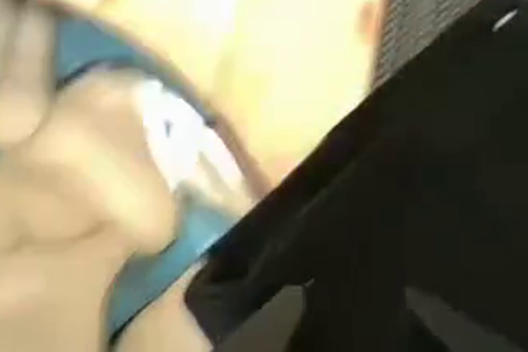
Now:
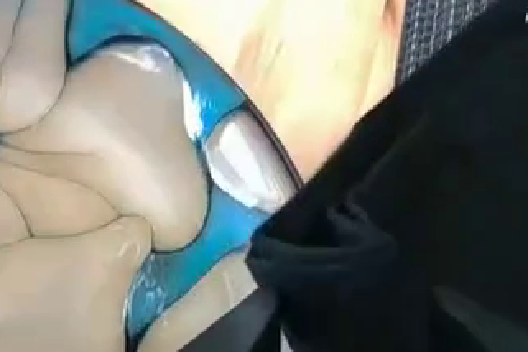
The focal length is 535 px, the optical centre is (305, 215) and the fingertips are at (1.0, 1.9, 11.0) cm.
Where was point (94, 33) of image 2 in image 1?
[78, 59]
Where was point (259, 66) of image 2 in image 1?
[234, 80]
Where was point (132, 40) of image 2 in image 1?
[112, 64]
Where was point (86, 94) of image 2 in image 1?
[72, 115]
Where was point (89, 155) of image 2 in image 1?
[74, 172]
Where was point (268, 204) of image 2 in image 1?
[236, 211]
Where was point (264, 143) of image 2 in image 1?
[230, 156]
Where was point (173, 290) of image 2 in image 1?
[151, 288]
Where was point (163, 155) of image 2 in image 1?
[141, 170]
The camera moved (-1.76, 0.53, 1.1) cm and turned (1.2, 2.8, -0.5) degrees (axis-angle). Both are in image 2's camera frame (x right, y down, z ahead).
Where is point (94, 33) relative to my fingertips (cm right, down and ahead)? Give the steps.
Match in image 1: (78, 59)
Lens distortion: small
With the camera's turn undone = (78, 59) rotated by (-1.2, -2.8, 0.5) degrees = (49, 66)
Parallax in x = 49 - 94 = -45 px
Pixels from centre = 49 - 305 = -256 px
Depth = (focal length · move right - pixels from centre · move ahead) / parallax = (535 · (-1.76) - (-256) · 1.1) / (-45) = (-941.6 - (-281.6)) / (-45) = -660 / (-45) = 14.7 cm
Right of the camera = (x - centre x) · depth / focal length = (94 - 305) · 14.7 / 535 = -5.8 cm
Down from the camera = (y - centre y) · depth / focal length = (33 - 215) · 14.7 / 535 = -5.0 cm
Offset = (right, down, depth) - fingertips = (-5.8, -5.0, 14.7) - (1.0, 1.9, 11.0) = (-6.8, -6.9, 3.7) cm
Would closing now pinch that exact spot? no
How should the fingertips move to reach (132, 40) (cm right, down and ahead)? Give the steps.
Match in image 1: (112, 64)
Lens distortion: small
With the camera's turn undone = (112, 64) rotated by (-1.2, -2.8, 0.5) degrees = (84, 71)
Parallax in x = 84 - 132 = -48 px
Pixels from centre = 84 - 305 = -221 px
Depth = (focal length · move right - pixels from centre · move ahead) / parallax = (535 · (-1.76) - (-221) · 1.1) / (-48) = (-941.6 - (-243.1)) / (-48) = -698.5 / (-48) = 14.6 cm
Right of the camera = (x - centre x) · depth / focal length = (132 - 305) · 14.6 / 535 = -4.7 cm
Down from the camera = (y - centre y) · depth / focal length = (40 - 215) · 14.6 / 535 = -4.8 cm
Offset = (right, down, depth) - fingertips = (-4.7, -4.8, 14.6) - (1.0, 1.9, 11.0) = (-5.7, -6.7, 3.6) cm
Would closing now pinch that exact spot? no
